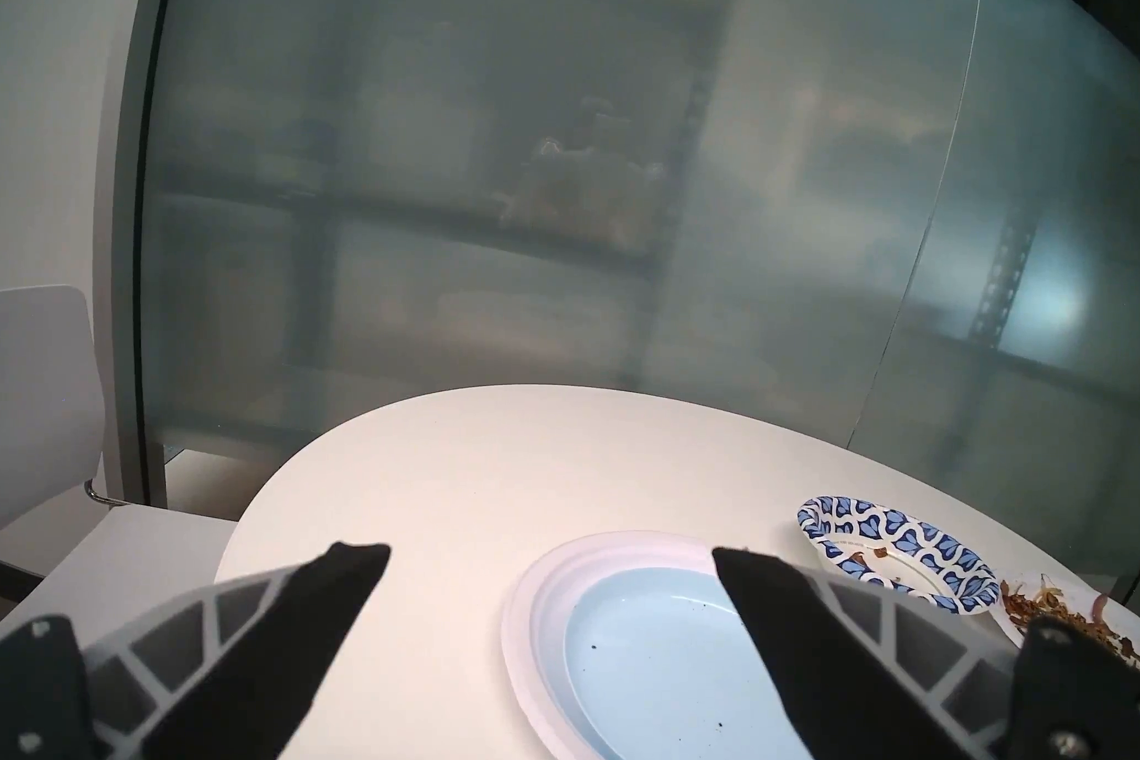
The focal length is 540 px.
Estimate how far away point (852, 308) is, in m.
0.94
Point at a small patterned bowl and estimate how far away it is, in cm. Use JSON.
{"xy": [882, 545], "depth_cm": 51.0}
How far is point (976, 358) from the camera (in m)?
0.98
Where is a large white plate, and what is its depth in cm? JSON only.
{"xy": [641, 682], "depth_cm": 29.6}
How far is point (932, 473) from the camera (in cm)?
107.6
